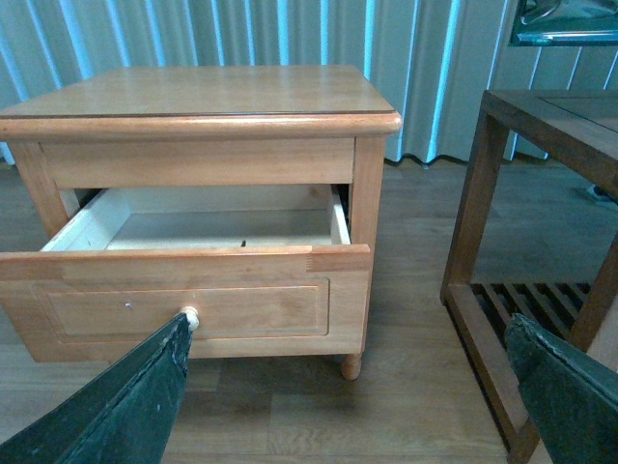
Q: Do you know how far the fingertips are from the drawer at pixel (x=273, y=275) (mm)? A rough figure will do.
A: ~283 mm
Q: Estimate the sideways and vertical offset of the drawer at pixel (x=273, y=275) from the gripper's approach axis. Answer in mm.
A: left by 44 mm; down by 154 mm
